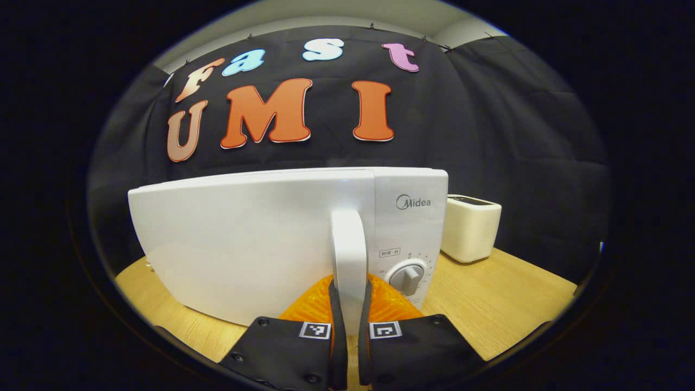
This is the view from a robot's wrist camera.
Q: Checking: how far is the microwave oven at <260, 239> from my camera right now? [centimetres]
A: The microwave oven at <260, 239> sits about 11.9 centimeters away.
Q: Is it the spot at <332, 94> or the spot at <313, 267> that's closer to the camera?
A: The closer one is the spot at <313, 267>.
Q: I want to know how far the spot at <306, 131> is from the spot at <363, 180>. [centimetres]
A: 56.3 centimeters or so.
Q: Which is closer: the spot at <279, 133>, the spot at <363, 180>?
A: The spot at <363, 180>, by the look of it.
